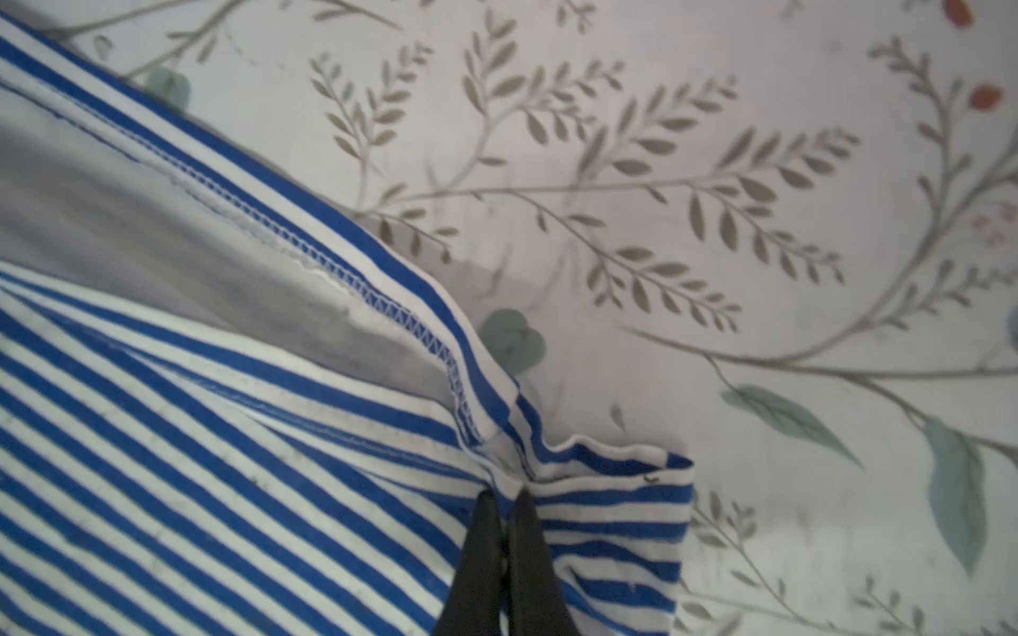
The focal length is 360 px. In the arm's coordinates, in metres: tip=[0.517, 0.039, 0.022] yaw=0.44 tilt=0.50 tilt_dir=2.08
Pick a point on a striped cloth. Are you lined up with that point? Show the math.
Striped cloth: pixel (231, 491)
Where the gripper would land: (502, 501)
Gap right in the picture ≈ -0.078 m
Gap up in the picture ≈ 0.003 m
Picture right, in the arm's axes = (cos(yaw), sin(yaw)) = (cos(0.44), sin(0.44)) = (0.905, 0.426)
Picture up, in the arm's axes = (-sin(yaw), cos(yaw)) = (-0.426, 0.905)
Move = gap right · picture right + gap up · picture up = -0.078 · (0.905, 0.426) + 0.003 · (-0.426, 0.905) = (-0.072, -0.031) m
New position = tip + move = (0.517, 0.039) + (-0.072, -0.031) = (0.445, 0.008) m
Distance to move = √((-0.072)² + (-0.031)²) = 0.078 m
Lined up (within 0.02 m)? 0.078 ≥ 0.02, so no
